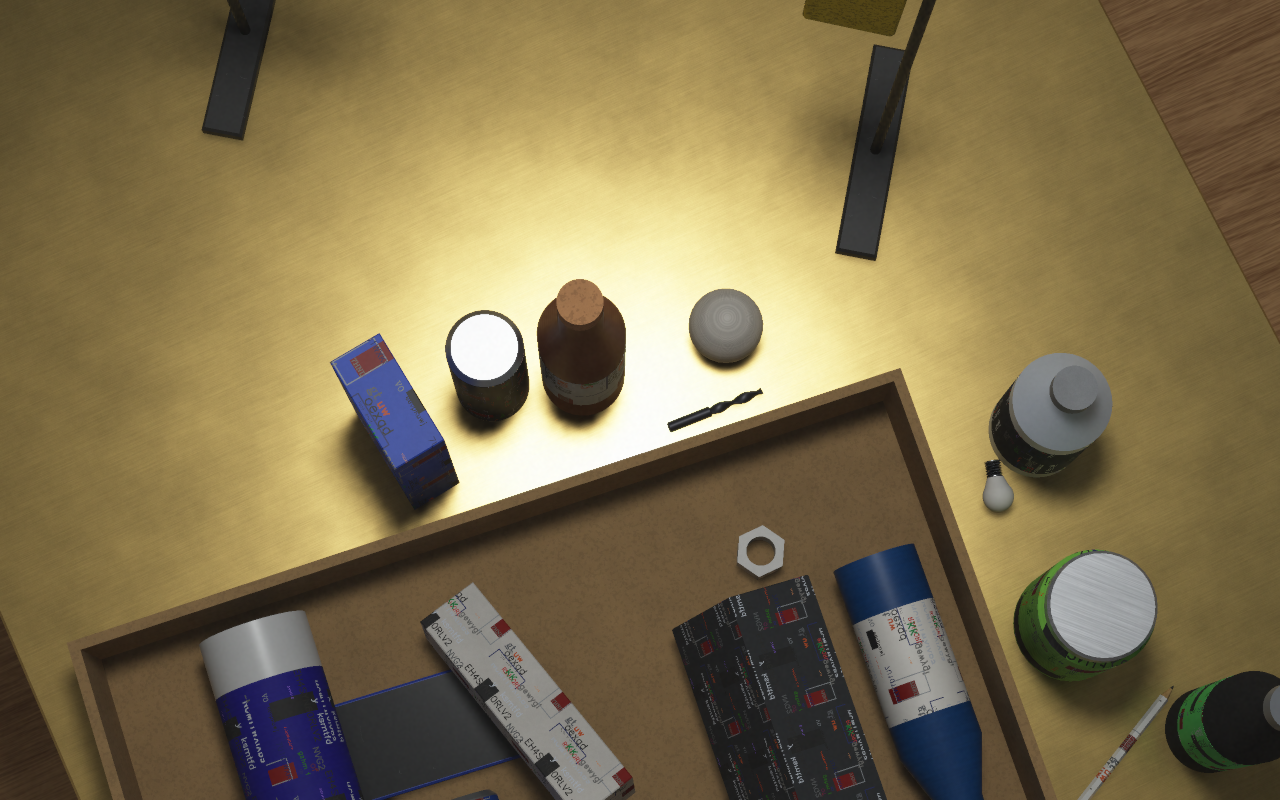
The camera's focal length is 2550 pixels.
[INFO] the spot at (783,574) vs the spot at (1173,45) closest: the spot at (783,574)
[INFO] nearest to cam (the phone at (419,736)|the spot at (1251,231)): the phone at (419,736)
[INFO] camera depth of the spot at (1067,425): 1.70 m
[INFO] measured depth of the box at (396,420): 1.65 m
